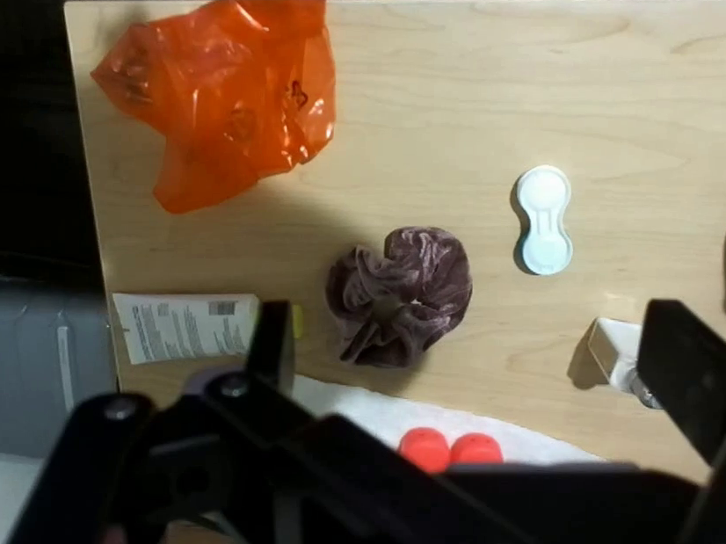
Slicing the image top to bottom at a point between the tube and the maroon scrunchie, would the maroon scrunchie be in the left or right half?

right

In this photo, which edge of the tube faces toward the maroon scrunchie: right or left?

right

